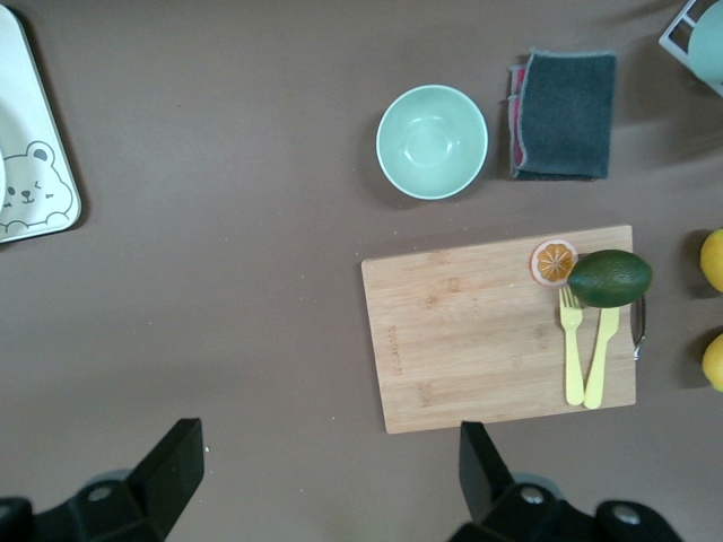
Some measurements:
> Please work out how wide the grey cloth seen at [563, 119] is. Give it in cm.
12
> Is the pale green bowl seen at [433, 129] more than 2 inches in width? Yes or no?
yes
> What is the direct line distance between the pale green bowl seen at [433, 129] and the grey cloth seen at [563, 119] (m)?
0.15
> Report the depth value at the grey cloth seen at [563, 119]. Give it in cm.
49
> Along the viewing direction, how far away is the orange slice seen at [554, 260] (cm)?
53
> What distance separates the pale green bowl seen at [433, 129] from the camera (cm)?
50
